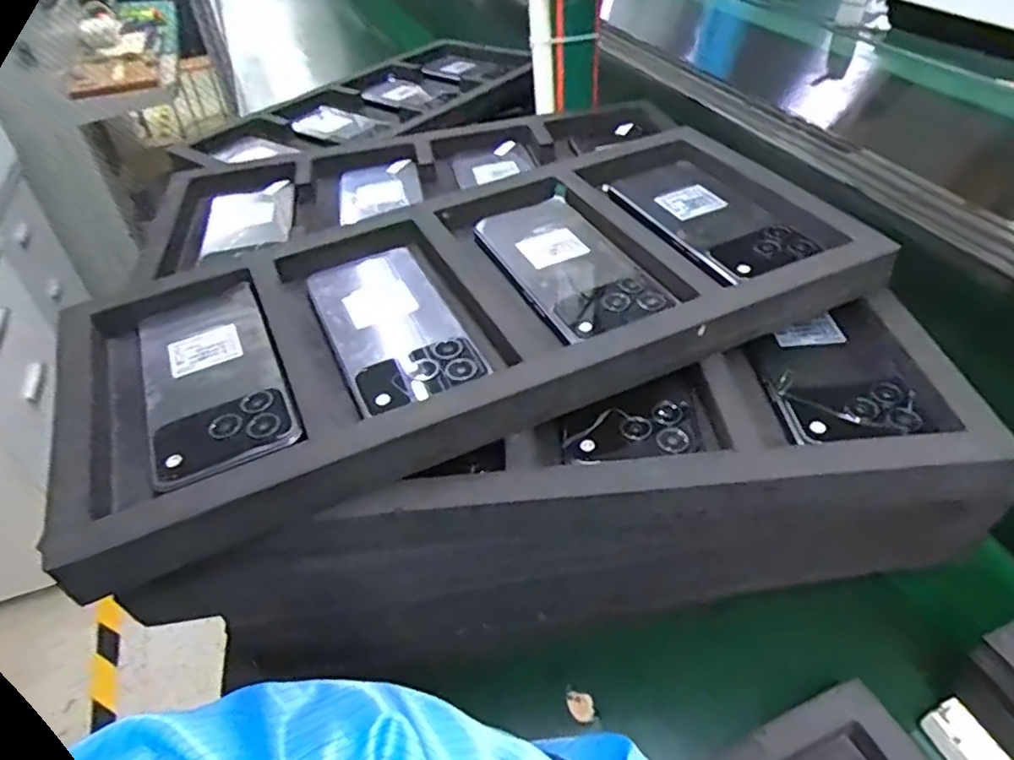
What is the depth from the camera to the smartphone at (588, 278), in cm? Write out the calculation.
Opposite edges: (474, 228), (677, 301)
True size parallel to the image plane ≈ 14.2 cm
Apparent size = sqrt((677 - 474)^2 + (301 - 228)^2) = 216 px
Focal length ≈ 660 px
Distance from the camera = focal length * true size / apparent size = 660 * 14.2 / 216 = 43.4 cm
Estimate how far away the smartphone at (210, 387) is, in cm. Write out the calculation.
Opposite edges: (175, 308), (231, 467)
True size parallel to the image plane ≈ 9.9 cm
Apparent size = sqrt((231 - 175)^2 + (467 - 308)^2) = 169 px
Distance from the camera = focal length * true size / apparent size = 660 * 9.9 / 169 = 38.7 cm
